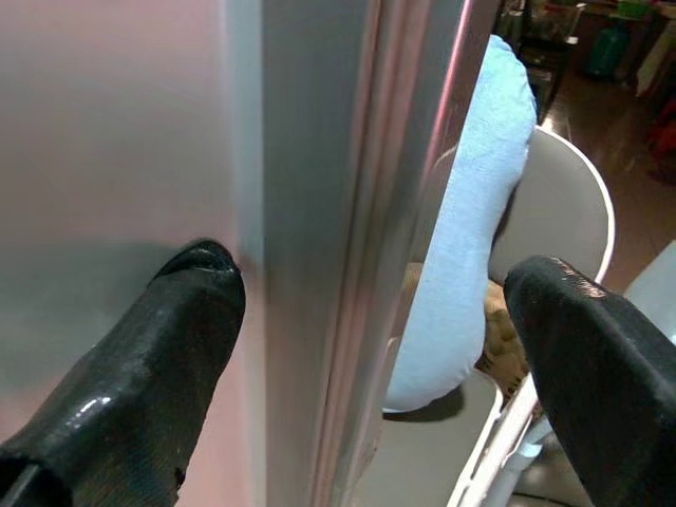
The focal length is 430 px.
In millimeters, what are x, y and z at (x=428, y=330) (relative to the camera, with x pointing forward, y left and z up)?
(441, -96, -84)

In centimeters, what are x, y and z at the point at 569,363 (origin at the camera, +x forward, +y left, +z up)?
(7.7, -4.3, -2.1)

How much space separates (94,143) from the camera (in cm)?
7.6

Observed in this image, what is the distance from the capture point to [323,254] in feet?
0.336

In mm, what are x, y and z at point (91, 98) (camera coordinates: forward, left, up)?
(72, 42, 26)

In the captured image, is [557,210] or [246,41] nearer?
[246,41]

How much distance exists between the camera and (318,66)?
0.080 meters

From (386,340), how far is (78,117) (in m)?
0.099

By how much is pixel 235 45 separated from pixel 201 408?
2.63 inches

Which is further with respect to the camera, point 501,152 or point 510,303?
point 501,152

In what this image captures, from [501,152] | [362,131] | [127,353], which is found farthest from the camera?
[501,152]

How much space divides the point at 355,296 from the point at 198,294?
0.047 meters

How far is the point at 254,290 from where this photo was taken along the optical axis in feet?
0.358

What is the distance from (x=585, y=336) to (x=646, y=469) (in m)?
0.021

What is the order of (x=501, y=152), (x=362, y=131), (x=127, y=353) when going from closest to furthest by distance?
(x=127, y=353)
(x=362, y=131)
(x=501, y=152)

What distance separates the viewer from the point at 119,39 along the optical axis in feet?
0.226

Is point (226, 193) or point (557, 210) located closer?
point (226, 193)

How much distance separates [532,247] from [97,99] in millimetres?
443

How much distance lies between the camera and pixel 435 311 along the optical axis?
435 millimetres

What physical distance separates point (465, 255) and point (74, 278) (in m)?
0.382

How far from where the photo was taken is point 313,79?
8.1 centimetres

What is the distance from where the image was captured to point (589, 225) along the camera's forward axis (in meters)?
0.419

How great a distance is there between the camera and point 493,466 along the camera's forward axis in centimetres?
46.4
